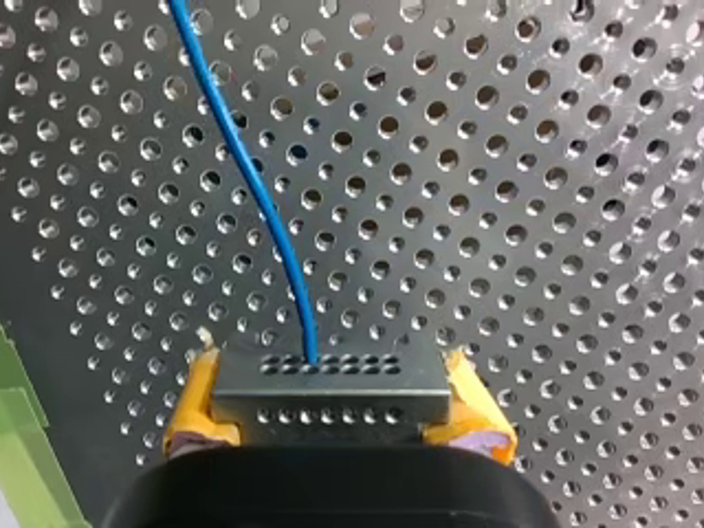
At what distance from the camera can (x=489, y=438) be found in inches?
4.43

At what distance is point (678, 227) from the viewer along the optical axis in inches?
11.35

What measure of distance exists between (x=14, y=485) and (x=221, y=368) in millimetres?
305

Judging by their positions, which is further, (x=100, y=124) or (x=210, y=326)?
(x=210, y=326)

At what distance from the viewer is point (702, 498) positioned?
0.342 m

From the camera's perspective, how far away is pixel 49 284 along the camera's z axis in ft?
1.011

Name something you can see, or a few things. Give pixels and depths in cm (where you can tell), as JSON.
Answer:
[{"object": "grey connector block", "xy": [331, 383], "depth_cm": 11.3}, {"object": "blue cable", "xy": [258, 199]}]

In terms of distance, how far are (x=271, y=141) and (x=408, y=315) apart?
100 millimetres

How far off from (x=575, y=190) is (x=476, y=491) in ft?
0.733

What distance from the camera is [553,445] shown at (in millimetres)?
331

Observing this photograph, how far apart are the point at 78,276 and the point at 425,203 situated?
0.539 ft

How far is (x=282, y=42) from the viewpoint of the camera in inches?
10.43

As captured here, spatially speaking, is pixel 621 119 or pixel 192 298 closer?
pixel 621 119

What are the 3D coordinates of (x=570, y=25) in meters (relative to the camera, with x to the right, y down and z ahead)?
(0.083, -0.091, 0.260)

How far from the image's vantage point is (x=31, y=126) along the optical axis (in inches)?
11.03

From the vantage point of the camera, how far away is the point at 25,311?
314 millimetres

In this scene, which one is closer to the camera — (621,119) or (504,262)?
(621,119)

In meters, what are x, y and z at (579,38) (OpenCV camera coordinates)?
(0.087, -0.086, 0.262)
